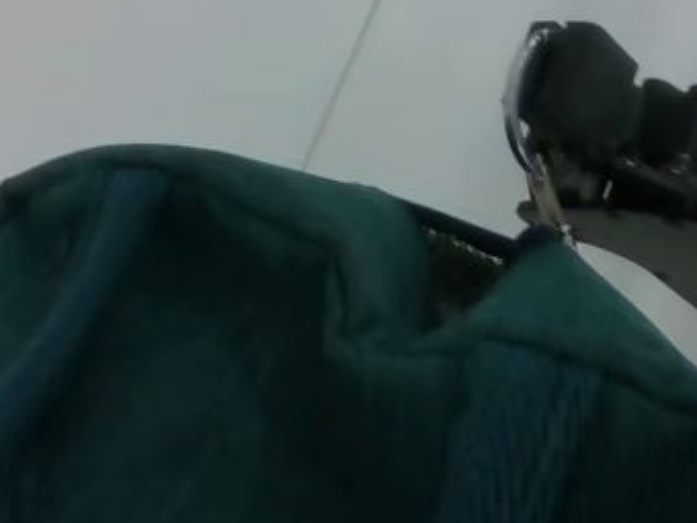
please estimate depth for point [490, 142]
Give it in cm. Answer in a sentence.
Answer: Measured from the camera, point [490, 142] is 91.0 cm away.
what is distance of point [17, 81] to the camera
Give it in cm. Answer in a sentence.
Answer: Seen from the camera, point [17, 81] lies at a depth of 54.2 cm.
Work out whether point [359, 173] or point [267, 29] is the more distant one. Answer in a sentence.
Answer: Measured from the camera, the farther of point [359, 173] and point [267, 29] is point [359, 173].
